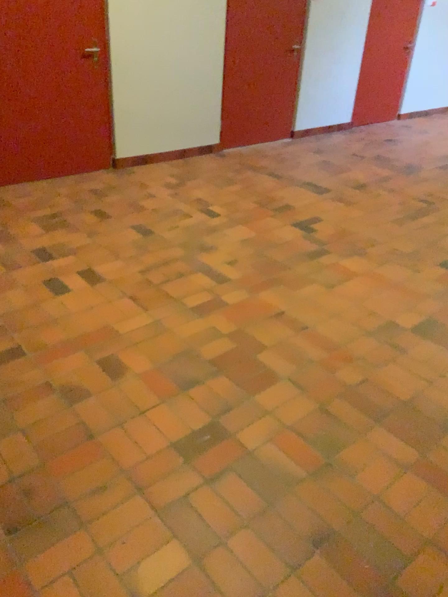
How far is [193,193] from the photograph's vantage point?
4.25 m

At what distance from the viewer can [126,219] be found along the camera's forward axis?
3.67 meters

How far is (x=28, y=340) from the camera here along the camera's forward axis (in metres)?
2.35

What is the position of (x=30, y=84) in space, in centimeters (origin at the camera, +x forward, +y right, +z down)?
(391, -151, -163)

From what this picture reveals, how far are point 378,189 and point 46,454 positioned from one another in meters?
3.84

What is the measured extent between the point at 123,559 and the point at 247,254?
215cm

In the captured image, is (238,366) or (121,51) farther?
(121,51)

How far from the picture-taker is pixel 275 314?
2668 mm

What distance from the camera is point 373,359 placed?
7.81 feet

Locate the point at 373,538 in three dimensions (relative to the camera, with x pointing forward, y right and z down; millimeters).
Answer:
(1573, 473, 776)

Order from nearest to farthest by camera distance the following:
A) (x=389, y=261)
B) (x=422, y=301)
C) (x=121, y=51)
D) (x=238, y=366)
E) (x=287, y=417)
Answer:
(x=287, y=417) < (x=238, y=366) < (x=422, y=301) < (x=389, y=261) < (x=121, y=51)

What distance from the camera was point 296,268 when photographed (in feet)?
10.4

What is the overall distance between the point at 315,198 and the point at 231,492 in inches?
124

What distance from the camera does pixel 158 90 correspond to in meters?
4.64

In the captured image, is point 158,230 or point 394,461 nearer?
point 394,461

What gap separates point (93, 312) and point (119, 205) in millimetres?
1533

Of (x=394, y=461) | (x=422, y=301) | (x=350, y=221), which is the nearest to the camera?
(x=394, y=461)

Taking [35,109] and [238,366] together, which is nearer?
[238,366]

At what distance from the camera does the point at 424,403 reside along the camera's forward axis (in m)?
2.12

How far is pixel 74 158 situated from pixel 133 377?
9.45 feet

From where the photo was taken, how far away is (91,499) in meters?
1.62

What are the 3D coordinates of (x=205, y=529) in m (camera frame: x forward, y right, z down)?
(1.56, -0.06, 0.74)

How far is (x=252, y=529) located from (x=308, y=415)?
22.7 inches
